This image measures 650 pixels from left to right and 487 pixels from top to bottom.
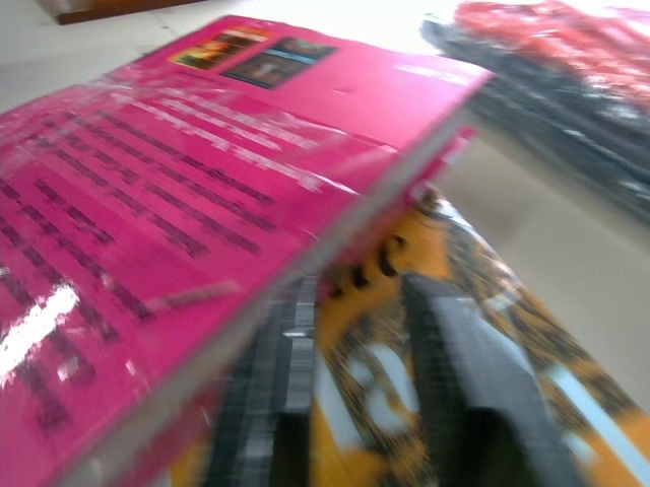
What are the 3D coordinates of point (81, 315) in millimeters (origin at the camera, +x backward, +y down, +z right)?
(-94, 17, -56)

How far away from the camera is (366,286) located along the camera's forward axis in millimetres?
131

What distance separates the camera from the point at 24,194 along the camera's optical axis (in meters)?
0.128

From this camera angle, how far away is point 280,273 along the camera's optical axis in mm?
97

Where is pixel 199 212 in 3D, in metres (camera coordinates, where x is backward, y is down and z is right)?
(-0.112, -0.009, -0.034)

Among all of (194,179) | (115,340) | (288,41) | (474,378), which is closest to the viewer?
(474,378)

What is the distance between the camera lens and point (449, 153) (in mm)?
147

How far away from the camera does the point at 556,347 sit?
111 millimetres

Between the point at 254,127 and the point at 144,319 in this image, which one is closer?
the point at 144,319

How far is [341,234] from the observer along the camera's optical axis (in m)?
0.112

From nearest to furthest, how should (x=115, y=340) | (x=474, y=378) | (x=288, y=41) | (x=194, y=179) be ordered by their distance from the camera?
1. (x=474, y=378)
2. (x=115, y=340)
3. (x=194, y=179)
4. (x=288, y=41)

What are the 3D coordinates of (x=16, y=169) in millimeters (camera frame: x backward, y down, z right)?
(-137, -26, -105)

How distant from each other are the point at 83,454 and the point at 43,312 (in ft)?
0.127

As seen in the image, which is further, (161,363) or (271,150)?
(271,150)

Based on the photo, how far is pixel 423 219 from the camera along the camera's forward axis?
14.6 cm

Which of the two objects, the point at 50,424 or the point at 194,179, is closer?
the point at 50,424

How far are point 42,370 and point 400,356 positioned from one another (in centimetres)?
8.6

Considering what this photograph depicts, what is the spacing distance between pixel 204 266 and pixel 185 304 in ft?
0.037

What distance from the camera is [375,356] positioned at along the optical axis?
114mm

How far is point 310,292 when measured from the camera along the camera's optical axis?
87 mm

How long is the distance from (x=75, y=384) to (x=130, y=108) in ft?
0.372

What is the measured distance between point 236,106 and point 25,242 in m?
0.081

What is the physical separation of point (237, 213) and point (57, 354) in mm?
53
